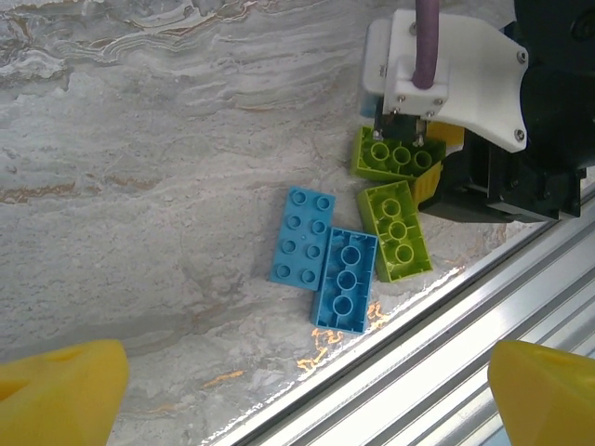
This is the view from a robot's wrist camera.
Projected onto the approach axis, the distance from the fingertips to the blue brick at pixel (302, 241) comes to 0.139 metres.
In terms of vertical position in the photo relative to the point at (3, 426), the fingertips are further up.
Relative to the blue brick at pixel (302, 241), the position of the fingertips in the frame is lower.
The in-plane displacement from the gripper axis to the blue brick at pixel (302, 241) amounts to 0.003 metres left and 0.040 metres down.
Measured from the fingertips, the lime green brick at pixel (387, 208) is 0.176 metres away.
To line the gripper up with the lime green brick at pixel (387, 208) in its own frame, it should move 0.056 metres right and 0.028 metres down.
